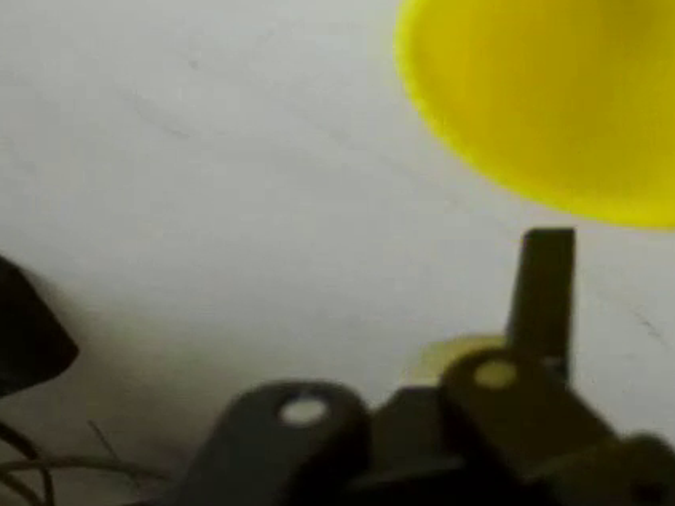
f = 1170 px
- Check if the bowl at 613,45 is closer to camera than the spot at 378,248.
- yes
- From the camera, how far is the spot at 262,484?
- Maybe 0.108 meters.
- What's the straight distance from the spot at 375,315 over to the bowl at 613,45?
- Straight line: 0.154 meters.
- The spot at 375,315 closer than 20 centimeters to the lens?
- no
